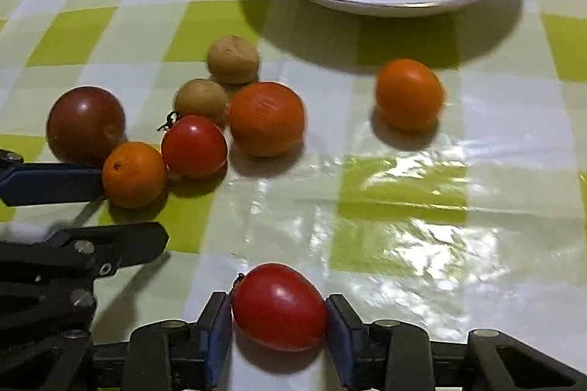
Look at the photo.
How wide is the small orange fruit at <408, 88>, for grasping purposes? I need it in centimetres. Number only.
3.1

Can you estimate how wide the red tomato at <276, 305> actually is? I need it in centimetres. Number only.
3.1

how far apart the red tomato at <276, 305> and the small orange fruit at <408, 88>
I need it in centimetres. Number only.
11.1

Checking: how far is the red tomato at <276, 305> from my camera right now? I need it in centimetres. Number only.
13.4

